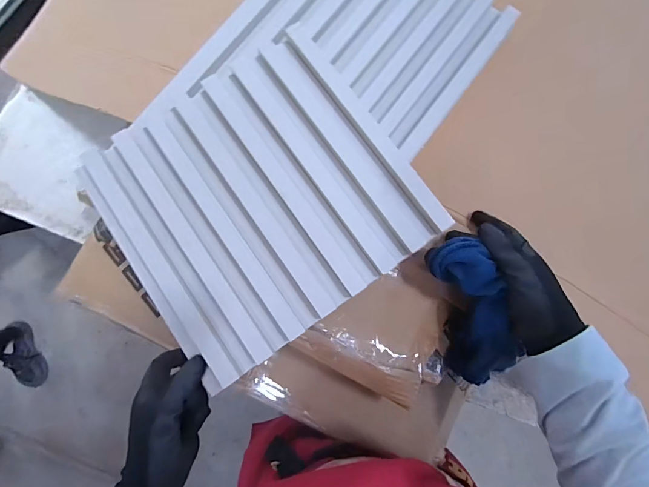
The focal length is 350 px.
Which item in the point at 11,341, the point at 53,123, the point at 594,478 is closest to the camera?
the point at 594,478

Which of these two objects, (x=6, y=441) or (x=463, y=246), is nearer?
(x=463, y=246)

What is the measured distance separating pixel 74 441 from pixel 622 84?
6.067ft

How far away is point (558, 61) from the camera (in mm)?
651

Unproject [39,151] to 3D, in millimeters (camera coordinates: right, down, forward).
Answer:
(-517, -166, 630)

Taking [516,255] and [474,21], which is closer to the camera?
[516,255]

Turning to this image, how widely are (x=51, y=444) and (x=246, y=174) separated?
1.458 m

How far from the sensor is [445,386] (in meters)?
0.474

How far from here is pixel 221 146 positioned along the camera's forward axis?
372 millimetres

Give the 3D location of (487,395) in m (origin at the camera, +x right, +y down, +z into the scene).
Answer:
(0.257, 0.241, 0.550)

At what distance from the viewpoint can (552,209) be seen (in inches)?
29.13

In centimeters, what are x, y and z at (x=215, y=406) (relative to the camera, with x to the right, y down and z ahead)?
(-40.1, 59.9, 127.9)

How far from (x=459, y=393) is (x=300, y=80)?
1.477ft

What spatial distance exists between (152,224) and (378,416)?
370 mm

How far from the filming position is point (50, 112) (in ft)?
2.084

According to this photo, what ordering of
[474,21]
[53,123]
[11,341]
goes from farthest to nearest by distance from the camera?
[11,341]
[53,123]
[474,21]

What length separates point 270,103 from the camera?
1.246 ft

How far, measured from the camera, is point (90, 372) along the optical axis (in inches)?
51.64

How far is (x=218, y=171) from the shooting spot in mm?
369

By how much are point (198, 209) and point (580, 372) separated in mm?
390

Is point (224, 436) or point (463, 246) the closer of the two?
point (463, 246)

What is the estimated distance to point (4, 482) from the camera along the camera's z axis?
1.167 metres

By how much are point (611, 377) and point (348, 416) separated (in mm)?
301
